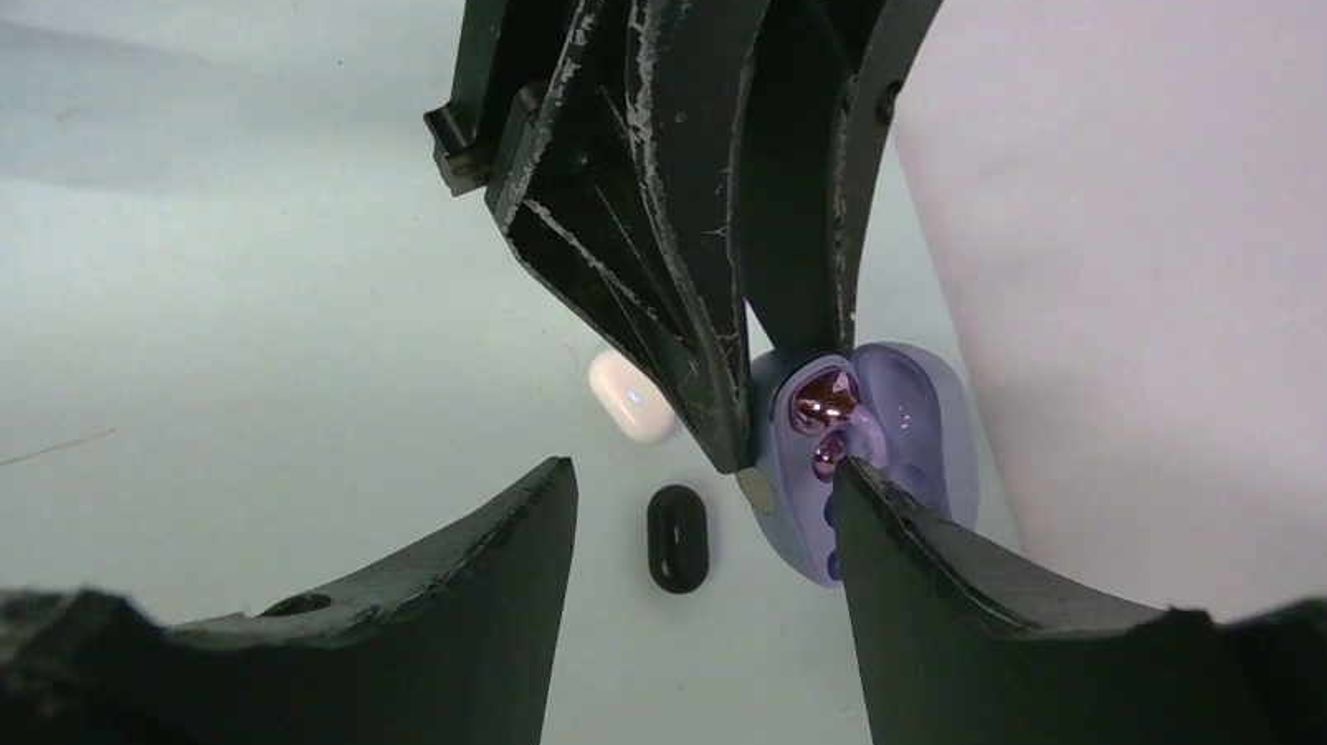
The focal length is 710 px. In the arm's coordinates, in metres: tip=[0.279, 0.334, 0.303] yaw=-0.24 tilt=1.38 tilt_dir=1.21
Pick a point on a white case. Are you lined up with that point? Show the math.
White case: pixel (628, 395)
Spot straight below the gripper: (426, 630)
Offset right in the image ≈ 0.094 m
Offset up in the image ≈ 0.147 m
Image right, in the arm's axes = (cos(yaw), sin(yaw)) = (cos(-0.24), sin(-0.24)) = (0.971, -0.238)
Image up, in the arm's axes = (-sin(yaw), cos(yaw)) = (0.238, 0.971)
Move = offset right × image right + offset up × image up = 0.094 × (0.971, -0.238) + 0.147 × (0.238, 0.971) = (0.126, 0.120) m
Goal = tip + move = (0.279, 0.334) + (0.126, 0.120) = (0.405, 0.454) m
Length of the move = √(0.126² + 0.120²) = 0.174 m
Lined up (within 0.02 m)? 0.174 ≥ 0.02, so no
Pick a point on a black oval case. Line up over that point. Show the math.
Black oval case: pixel (675, 537)
Spot straight below the gripper: (426, 630)
Offset right in the image ≈ 0.130 m
Offset up in the image ≈ 0.061 m
Image right, in the arm's axes = (cos(yaw), sin(yaw)) = (cos(-0.24), sin(-0.24)) = (0.971, -0.238)
Image up, in the arm's axes = (-sin(yaw), cos(yaw)) = (0.238, 0.971)
Move = offset right × image right + offset up × image up = 0.130 × (0.971, -0.238) + 0.061 × (0.238, 0.971) = (0.141, 0.028) m
Goal = tip + move = (0.279, 0.334) + (0.141, 0.028) = (0.420, 0.362) m
Length of the move = √(0.141² + 0.028²) = 0.144 m
Lined up to begin with (within 0.02 m)? 0.144 ≥ 0.02, so no
